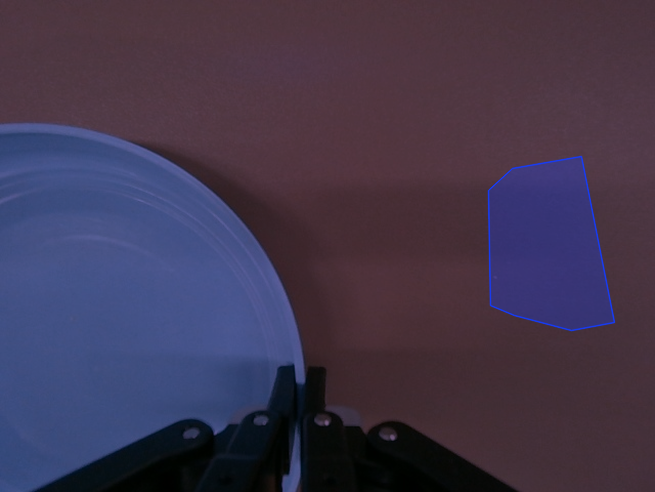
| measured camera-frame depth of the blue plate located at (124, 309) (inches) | 6.5 |
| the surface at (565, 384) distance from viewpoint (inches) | 7.1 |
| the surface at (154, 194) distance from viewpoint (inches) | 5.8 |
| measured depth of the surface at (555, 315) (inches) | 6.9 |
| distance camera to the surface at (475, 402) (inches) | 7.2 |
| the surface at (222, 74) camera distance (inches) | 6.0 |
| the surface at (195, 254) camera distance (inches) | 6.3 |
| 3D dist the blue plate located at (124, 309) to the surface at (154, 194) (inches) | 2.1 |
